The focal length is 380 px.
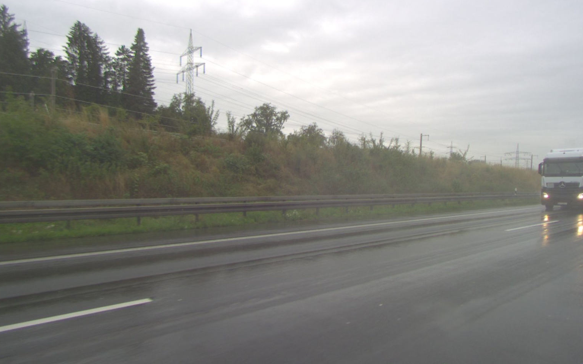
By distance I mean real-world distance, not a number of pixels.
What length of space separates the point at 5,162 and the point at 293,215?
10.9 meters

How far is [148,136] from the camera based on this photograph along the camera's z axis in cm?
1814

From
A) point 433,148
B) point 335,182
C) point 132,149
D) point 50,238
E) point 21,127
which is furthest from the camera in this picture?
point 433,148

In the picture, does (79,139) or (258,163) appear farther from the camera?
(258,163)

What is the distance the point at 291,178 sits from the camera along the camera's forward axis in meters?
21.6

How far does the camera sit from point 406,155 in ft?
112

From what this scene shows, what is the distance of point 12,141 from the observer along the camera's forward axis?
42.2 ft

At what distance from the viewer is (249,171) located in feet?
68.4

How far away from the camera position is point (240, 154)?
20.9 metres

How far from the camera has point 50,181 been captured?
13.0 m

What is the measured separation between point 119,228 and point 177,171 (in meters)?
5.38

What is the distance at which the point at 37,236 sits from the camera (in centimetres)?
944

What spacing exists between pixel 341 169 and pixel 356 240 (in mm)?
16623

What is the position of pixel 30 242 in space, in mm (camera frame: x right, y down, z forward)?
(-6570, 1468, 9381)

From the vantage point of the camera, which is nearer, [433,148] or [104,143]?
[104,143]

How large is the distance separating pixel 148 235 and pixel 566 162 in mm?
27271

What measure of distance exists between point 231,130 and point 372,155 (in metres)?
12.2

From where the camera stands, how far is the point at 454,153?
4096cm

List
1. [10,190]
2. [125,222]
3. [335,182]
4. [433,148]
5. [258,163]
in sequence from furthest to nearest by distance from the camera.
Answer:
[433,148]
[335,182]
[258,163]
[10,190]
[125,222]

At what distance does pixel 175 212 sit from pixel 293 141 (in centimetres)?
1691

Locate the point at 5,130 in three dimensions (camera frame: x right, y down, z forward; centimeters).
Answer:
(-978, -170, 1277)

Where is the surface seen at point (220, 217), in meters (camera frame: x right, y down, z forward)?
(-2.60, 1.26, 13.76)

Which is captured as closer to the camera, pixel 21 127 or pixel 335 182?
pixel 21 127
